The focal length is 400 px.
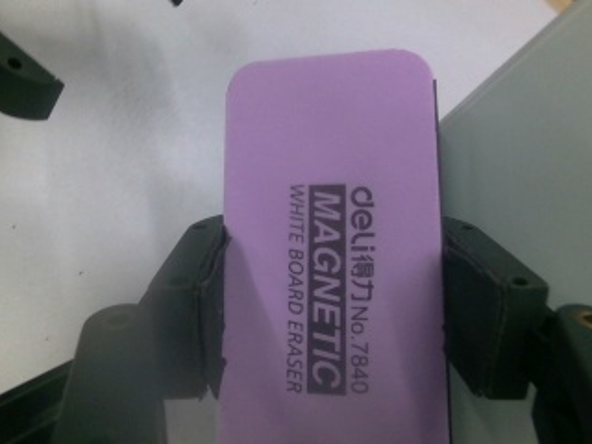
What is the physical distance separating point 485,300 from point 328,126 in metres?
0.04

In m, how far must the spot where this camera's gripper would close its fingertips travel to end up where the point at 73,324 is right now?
0.09

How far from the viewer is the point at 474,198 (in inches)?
3.90

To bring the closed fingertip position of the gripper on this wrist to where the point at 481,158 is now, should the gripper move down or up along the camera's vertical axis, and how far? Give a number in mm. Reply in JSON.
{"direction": "up", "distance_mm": 23}

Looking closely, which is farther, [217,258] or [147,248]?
[147,248]

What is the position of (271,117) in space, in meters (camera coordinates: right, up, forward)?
(-0.005, 0.022, 0.086)

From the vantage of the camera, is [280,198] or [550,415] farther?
[280,198]

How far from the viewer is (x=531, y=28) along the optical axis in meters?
0.33

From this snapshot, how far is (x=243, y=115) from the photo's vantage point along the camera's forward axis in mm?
87

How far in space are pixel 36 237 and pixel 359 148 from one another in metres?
0.13

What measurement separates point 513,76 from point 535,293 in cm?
5.7

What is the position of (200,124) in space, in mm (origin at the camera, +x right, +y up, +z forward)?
(-48, 49, 201)

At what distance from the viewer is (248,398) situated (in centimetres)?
8.0

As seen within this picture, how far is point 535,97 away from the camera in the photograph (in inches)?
3.60

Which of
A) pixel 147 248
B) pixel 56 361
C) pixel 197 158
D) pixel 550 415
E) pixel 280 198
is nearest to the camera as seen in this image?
pixel 550 415

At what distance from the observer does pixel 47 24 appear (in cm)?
21.6

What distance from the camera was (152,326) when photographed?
2.65 inches

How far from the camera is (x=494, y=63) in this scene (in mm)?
293

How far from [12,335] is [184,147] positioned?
0.338 ft

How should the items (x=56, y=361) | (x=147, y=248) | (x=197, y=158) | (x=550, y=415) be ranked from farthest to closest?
(x=197, y=158), (x=147, y=248), (x=56, y=361), (x=550, y=415)

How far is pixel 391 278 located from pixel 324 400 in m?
0.03

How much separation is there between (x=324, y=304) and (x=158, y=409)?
1.48 inches

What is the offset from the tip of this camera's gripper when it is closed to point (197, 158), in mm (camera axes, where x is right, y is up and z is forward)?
(-54, 37, 77)

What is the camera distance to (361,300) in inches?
3.03

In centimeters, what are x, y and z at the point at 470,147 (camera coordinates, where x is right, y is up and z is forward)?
(4.5, 1.9, 10.4)

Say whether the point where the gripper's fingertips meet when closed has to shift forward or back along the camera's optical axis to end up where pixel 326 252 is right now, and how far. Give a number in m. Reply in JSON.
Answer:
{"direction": "back", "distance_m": 0.033}

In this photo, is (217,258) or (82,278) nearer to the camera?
(217,258)
